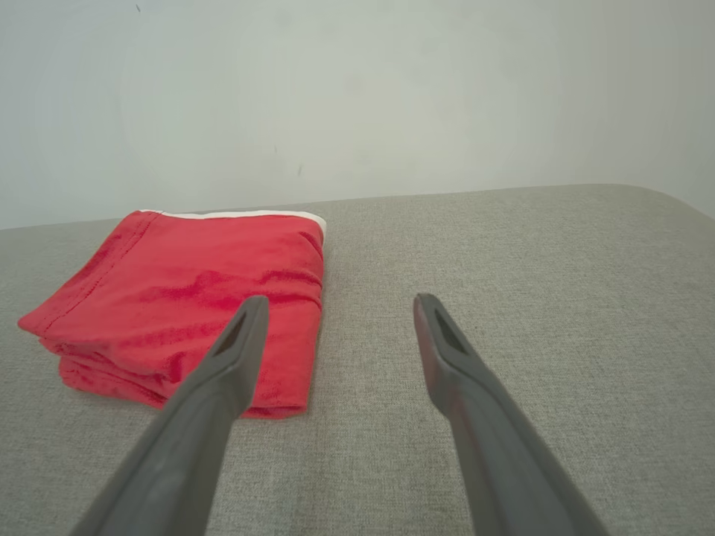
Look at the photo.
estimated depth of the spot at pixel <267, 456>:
17.0 centimetres
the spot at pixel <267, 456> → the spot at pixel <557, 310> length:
20.0 centimetres
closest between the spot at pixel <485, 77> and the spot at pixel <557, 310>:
the spot at pixel <557, 310>
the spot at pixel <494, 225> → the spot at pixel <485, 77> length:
30.2 centimetres
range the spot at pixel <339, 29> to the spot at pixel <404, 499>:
56.8 centimetres
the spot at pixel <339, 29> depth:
52.0 centimetres
